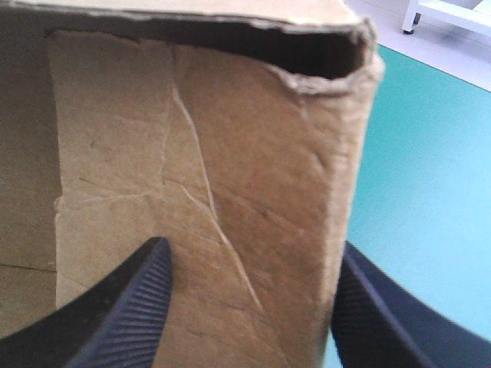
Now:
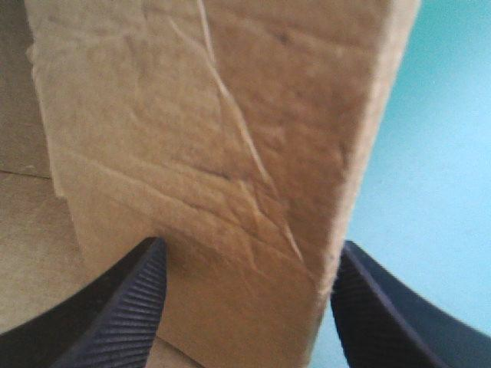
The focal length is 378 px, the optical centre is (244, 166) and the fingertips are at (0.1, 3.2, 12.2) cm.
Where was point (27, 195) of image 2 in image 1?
[48, 288]
